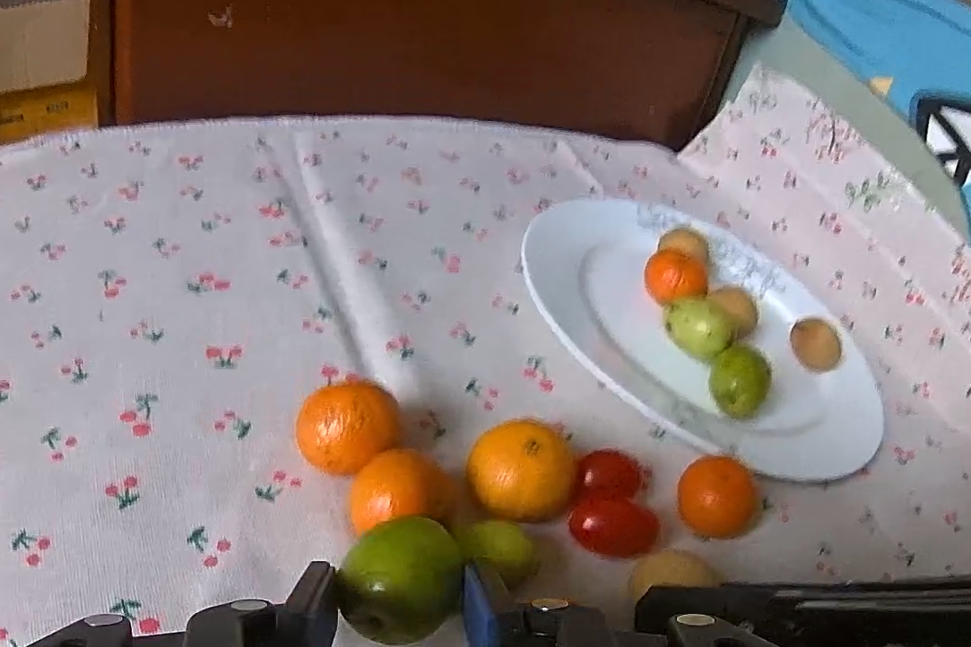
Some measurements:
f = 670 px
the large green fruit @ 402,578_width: 3.0 cm
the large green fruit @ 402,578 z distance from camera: 14.1 cm
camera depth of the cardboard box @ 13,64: 38.3 cm
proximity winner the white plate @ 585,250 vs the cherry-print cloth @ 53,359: the cherry-print cloth
